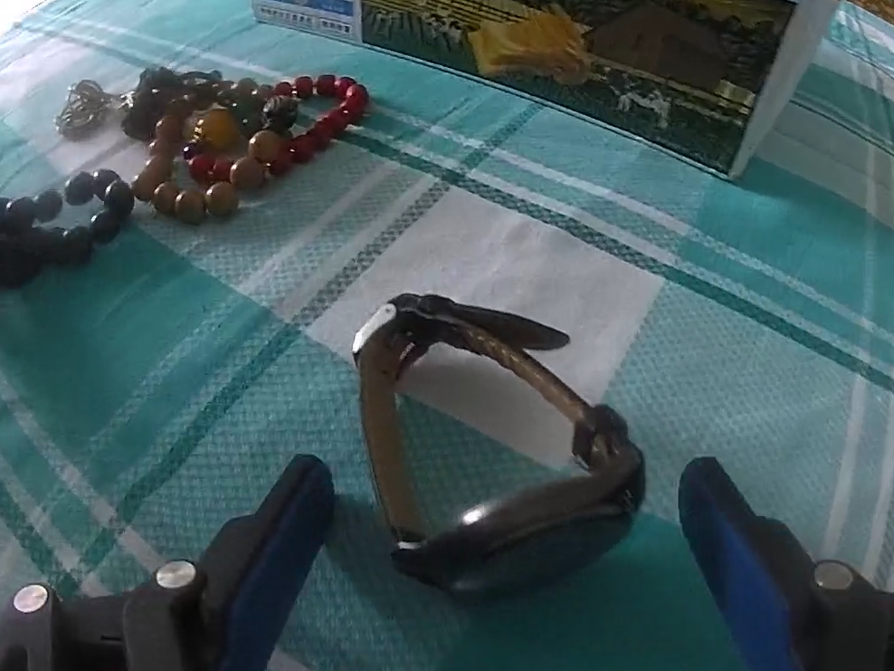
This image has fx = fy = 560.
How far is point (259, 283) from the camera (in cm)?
14.8
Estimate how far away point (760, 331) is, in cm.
15.7
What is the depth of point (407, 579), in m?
0.105
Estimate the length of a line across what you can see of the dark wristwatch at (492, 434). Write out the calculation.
Real span ≈ 5.0 cm
Edges: (369, 466), (607, 406)
Span in pixels = √((607 − 369)² + (466 − 406)²) = 245 px
